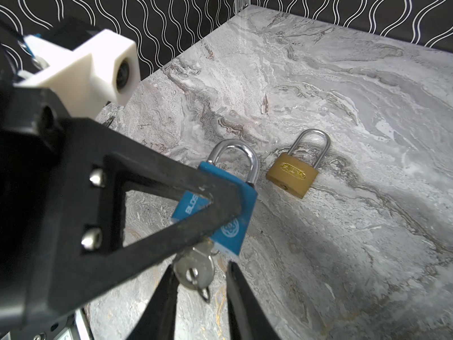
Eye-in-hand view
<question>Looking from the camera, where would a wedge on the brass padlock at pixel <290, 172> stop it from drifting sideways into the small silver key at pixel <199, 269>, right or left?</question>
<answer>Left.</answer>
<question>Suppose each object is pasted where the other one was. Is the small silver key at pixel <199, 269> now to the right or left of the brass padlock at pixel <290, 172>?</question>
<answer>Right.</answer>
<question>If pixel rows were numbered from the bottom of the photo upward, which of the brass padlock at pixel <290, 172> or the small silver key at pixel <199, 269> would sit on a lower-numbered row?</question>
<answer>The small silver key.</answer>
